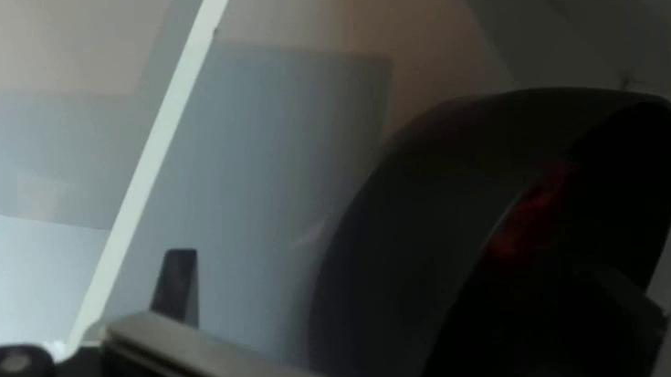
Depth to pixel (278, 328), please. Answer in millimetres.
244 mm
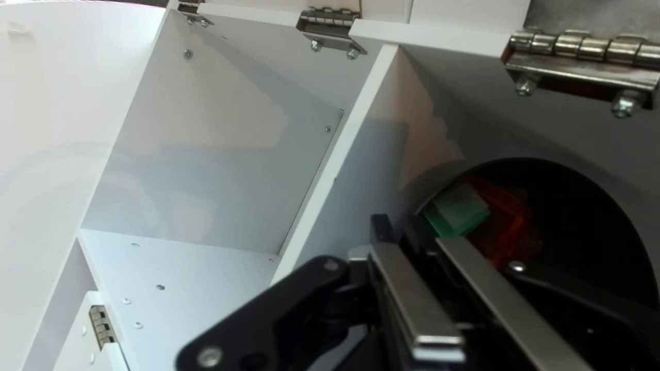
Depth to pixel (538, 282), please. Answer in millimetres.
116 mm
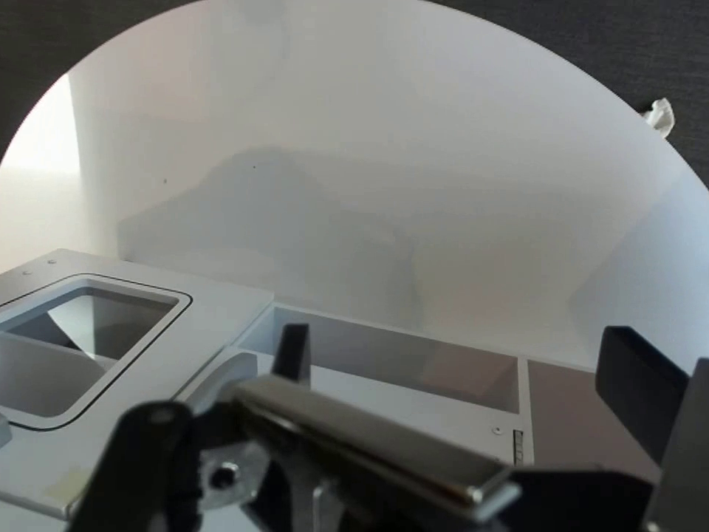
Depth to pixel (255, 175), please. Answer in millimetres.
580 mm
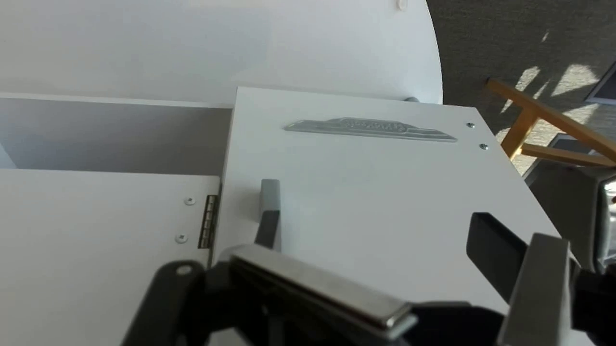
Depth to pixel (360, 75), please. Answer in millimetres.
401 mm
